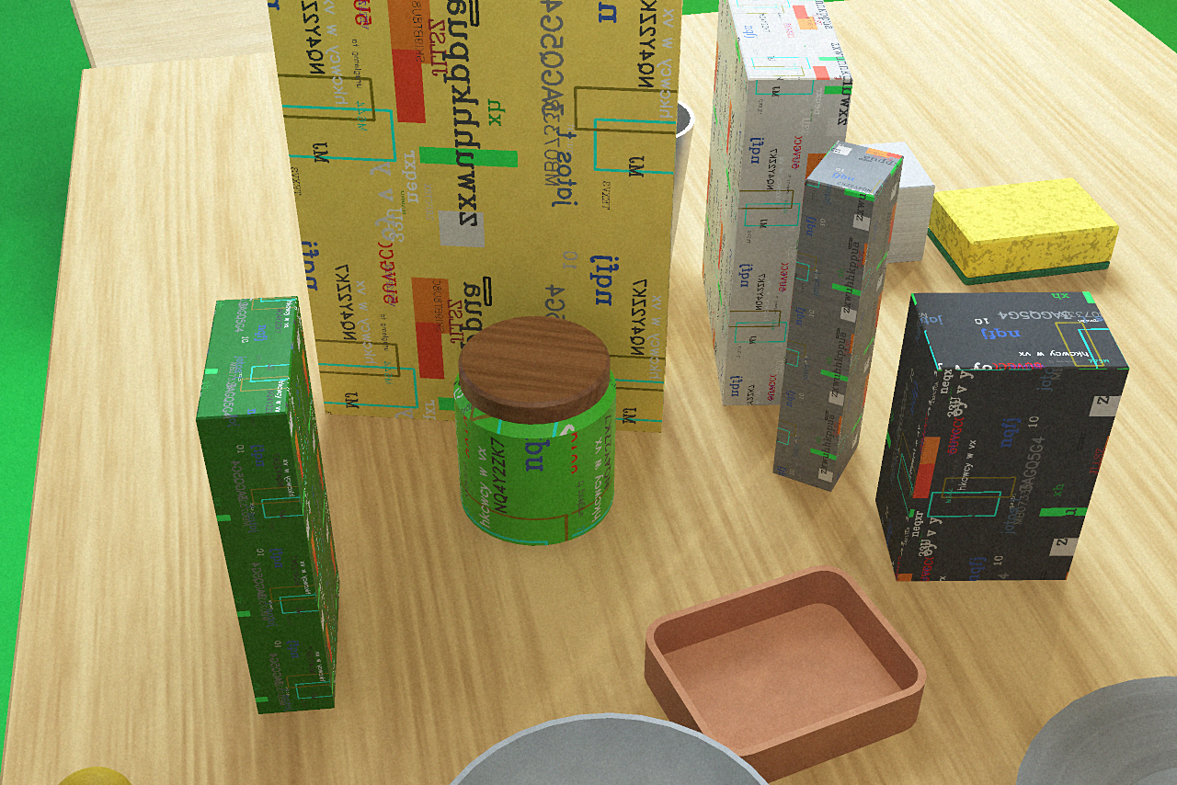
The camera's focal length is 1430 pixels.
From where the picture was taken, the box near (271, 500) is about 0.63 m away.
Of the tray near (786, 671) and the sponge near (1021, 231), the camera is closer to the tray.
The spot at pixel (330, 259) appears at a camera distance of 0.83 m.
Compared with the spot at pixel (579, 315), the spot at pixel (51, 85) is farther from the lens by 2.26 m.
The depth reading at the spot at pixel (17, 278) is 2.50 m.
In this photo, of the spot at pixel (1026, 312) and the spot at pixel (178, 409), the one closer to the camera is the spot at pixel (1026, 312).
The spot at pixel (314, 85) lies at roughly 0.76 m from the camera.
